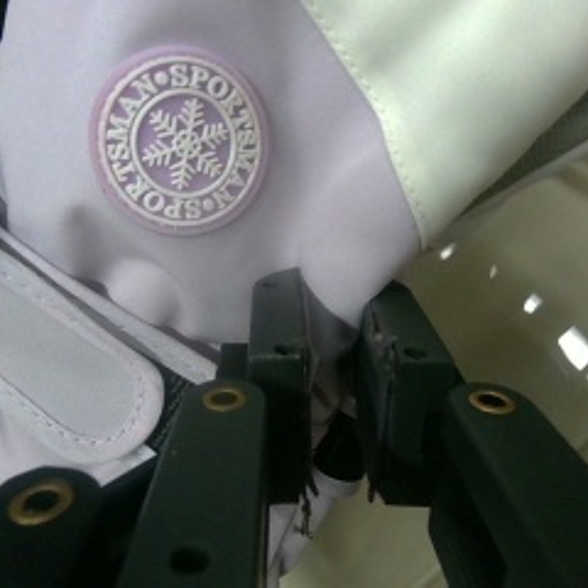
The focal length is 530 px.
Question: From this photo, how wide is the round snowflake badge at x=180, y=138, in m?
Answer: 0.026m

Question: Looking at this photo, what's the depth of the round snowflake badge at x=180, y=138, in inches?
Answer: 3.2in

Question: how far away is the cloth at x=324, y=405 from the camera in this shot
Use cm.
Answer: 10.6cm

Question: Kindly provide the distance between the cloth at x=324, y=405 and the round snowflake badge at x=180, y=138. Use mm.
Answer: 58mm

